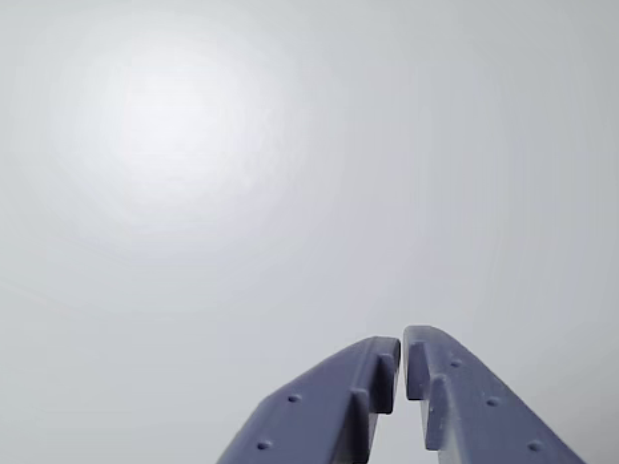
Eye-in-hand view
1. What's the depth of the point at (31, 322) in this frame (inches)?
11.7
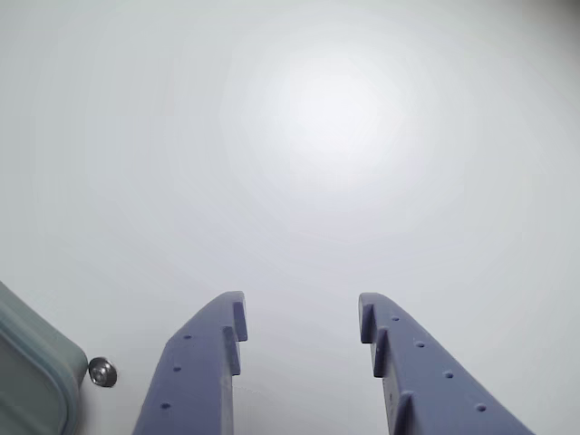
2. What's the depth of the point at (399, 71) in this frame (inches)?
10.7
